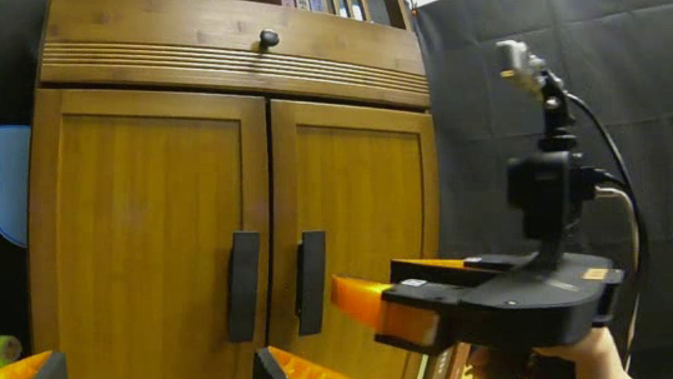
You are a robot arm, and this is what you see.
Operator: Is distance camera to the spot at pixel (381, 165) smaller than 10 inches?
Robot: No
Operator: Is distance camera to the spot at pixel (172, 288) smaller than 10 inches?
Robot: No
Operator: Is distance camera to the spot at pixel (274, 317) smaller than 10 inches?
Robot: No
Operator: Is distance camera to the spot at pixel (262, 332) smaller than 10 inches?
Robot: No
Operator: Is distance camera to the spot at pixel (55, 108) smaller than 27 inches?
Robot: Yes
